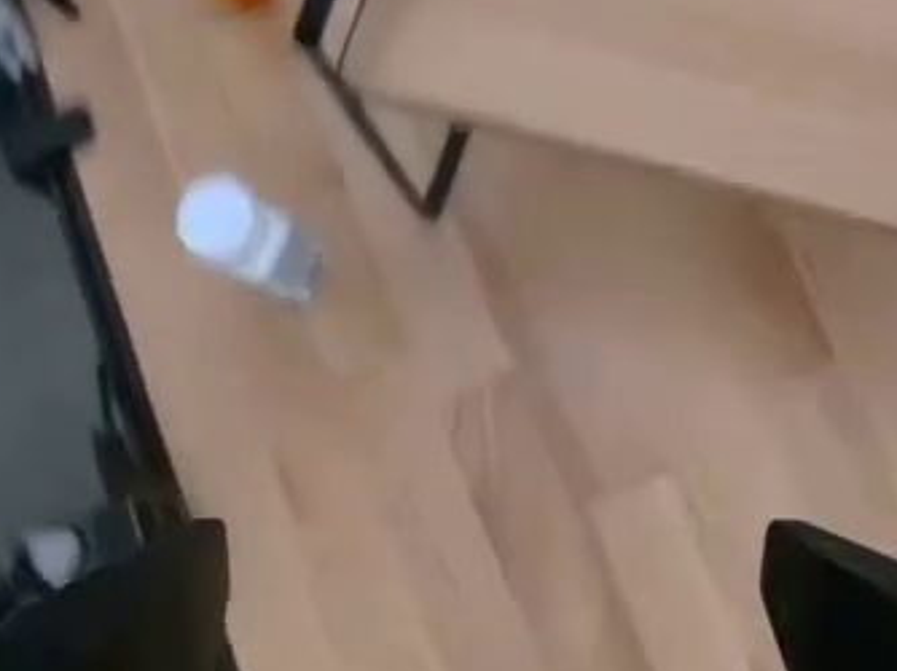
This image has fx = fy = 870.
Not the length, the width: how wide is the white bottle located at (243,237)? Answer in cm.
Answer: 3.8cm
